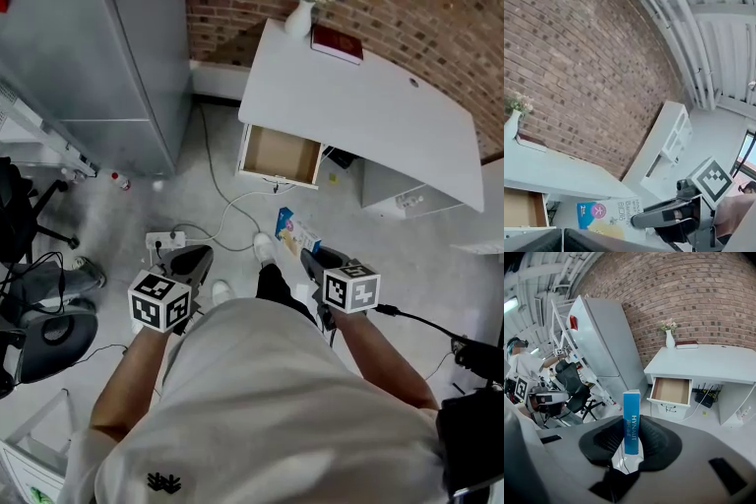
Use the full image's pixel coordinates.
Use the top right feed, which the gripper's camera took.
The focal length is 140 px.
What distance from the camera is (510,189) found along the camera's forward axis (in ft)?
1.758

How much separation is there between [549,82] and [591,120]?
22.67 inches

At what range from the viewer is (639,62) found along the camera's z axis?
179.6 centimetres

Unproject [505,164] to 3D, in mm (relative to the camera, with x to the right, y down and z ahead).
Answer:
(-523, 152, 441)

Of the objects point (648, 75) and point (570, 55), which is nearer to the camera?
point (570, 55)

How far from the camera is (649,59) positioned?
1945 millimetres

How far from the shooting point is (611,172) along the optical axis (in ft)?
6.629

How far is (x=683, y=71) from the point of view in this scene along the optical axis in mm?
2751

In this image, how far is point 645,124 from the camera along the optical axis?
227.3cm

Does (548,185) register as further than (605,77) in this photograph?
No

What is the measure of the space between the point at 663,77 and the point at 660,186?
1.888 m

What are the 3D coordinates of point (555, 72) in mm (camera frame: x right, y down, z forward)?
(-545, -454, 1046)

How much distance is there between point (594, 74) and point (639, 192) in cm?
163.6

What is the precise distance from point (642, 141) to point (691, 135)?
4.458 feet

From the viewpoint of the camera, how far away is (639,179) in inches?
82.72

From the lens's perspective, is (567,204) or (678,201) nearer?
(678,201)

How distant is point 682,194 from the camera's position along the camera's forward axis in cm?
29.5
